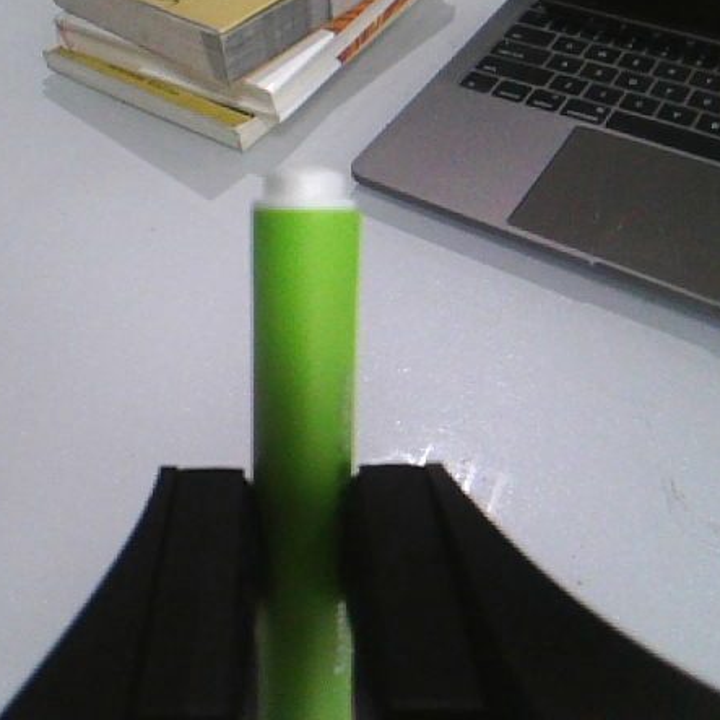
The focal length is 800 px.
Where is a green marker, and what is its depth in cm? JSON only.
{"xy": [306, 216], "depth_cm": 9.7}
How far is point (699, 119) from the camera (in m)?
0.404
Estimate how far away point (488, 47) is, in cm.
46.0
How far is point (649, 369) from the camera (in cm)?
32.0
